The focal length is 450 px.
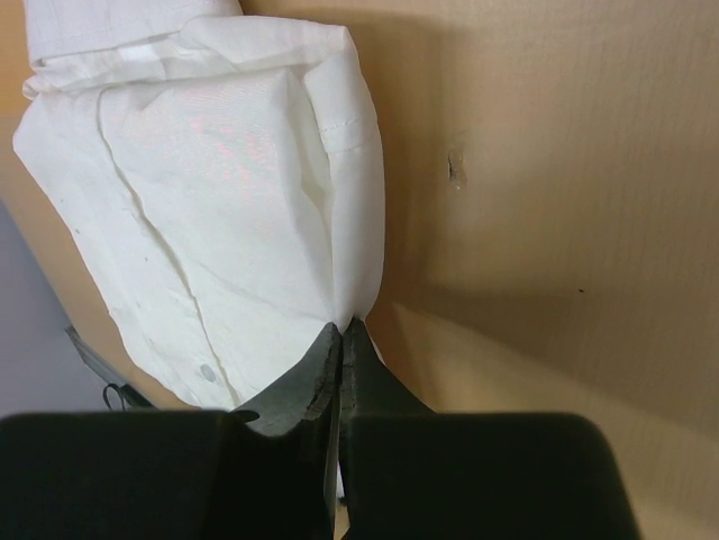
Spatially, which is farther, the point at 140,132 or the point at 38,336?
the point at 38,336

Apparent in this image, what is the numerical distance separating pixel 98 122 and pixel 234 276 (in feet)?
0.318

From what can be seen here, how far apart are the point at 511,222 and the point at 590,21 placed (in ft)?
0.154

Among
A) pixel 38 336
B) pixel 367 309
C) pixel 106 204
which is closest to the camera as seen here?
pixel 367 309

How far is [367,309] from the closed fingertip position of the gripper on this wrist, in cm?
1.2

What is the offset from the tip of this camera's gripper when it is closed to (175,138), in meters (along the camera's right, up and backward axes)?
(-0.063, 0.068, -0.013)

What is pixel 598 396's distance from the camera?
12.3cm

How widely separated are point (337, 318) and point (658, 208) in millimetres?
88

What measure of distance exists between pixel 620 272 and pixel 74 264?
51.2 cm

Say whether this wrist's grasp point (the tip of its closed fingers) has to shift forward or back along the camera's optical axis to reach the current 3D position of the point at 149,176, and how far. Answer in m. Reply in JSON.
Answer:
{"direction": "forward", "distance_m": 0.042}

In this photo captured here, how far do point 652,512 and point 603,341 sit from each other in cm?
5.9

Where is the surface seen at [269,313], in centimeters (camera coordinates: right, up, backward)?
(-3.8, -1.6, -18.2)

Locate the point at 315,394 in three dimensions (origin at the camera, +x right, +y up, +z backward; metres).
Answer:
(-0.009, -0.023, -0.085)

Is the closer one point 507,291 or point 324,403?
point 324,403

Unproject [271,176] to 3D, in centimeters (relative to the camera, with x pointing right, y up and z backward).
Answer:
(-2.8, 3.0, -13.7)

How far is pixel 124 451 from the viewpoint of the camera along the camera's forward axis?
3.2cm

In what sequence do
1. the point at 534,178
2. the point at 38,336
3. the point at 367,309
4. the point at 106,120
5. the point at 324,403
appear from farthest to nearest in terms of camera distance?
the point at 38,336 → the point at 106,120 → the point at 367,309 → the point at 534,178 → the point at 324,403

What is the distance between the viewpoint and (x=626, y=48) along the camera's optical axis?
8.2 centimetres

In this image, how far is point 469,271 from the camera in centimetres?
13.2

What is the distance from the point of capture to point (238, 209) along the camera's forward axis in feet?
0.522

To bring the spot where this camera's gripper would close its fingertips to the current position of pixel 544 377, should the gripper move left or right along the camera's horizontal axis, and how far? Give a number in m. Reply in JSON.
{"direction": "right", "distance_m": 0.060}

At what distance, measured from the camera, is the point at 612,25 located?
0.081 meters

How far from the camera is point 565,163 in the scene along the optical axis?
0.099 metres

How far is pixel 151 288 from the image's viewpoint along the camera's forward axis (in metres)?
0.255

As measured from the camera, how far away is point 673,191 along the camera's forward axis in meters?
0.088

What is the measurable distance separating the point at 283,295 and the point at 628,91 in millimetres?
124

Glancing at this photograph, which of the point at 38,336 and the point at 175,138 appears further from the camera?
the point at 38,336
